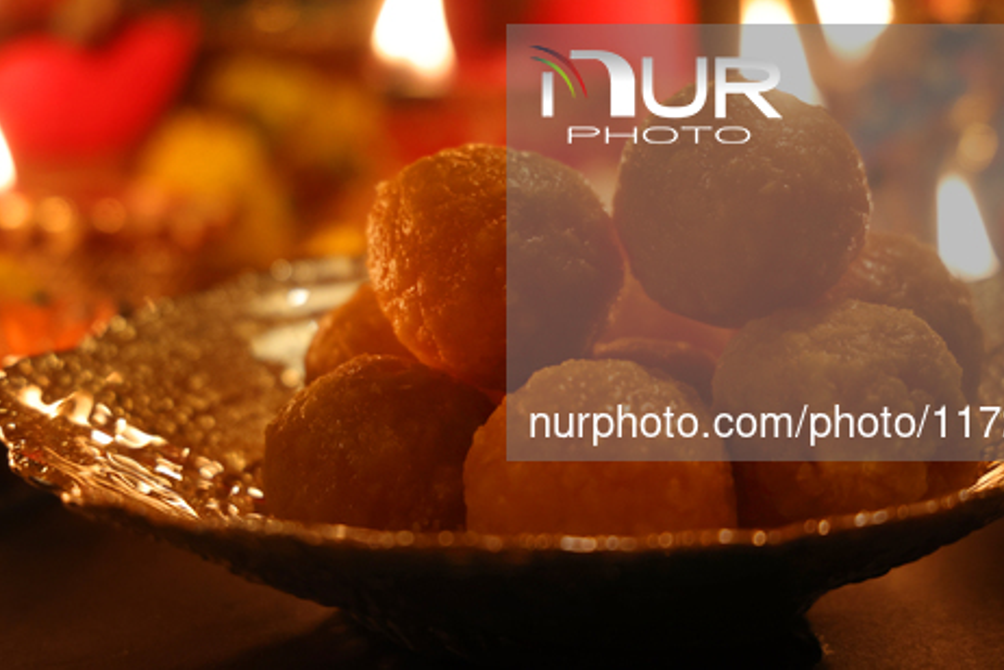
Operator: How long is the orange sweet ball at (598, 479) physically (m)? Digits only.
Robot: 0.044
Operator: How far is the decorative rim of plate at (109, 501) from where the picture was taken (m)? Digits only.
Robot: 0.286
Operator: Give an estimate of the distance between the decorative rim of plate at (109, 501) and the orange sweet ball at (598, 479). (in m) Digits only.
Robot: 0.082
